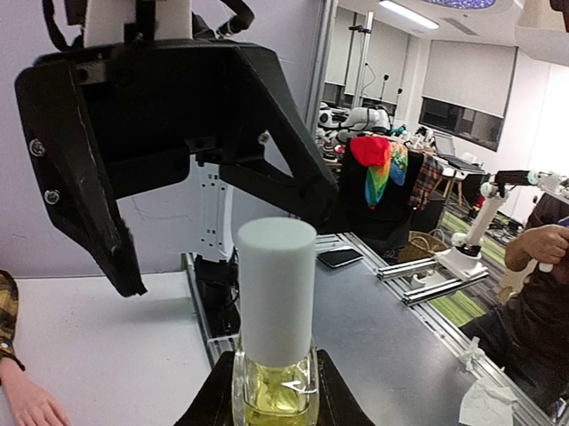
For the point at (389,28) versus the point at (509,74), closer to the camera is the point at (509,74).
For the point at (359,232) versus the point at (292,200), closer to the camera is the point at (292,200).
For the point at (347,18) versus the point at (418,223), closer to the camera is the point at (418,223).
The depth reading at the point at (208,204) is 0.51 metres.
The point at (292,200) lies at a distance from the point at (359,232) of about 1.57 metres.
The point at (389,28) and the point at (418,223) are 4.01 metres apart.
